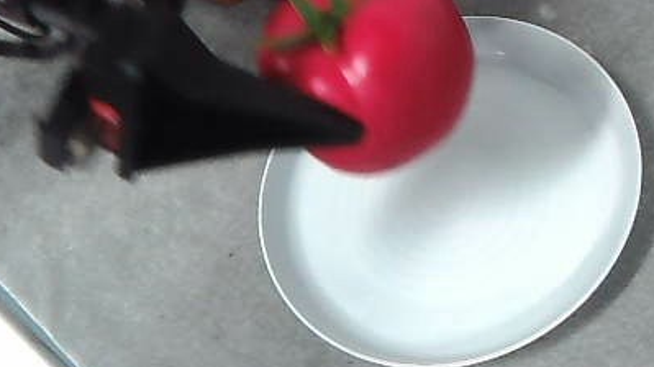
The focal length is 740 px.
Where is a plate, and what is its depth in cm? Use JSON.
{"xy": [440, 261], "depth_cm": 35.3}
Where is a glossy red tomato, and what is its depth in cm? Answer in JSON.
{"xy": [386, 54], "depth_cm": 24.3}
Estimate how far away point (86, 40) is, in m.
0.226
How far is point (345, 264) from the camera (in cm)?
36.9
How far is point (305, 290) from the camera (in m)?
0.363
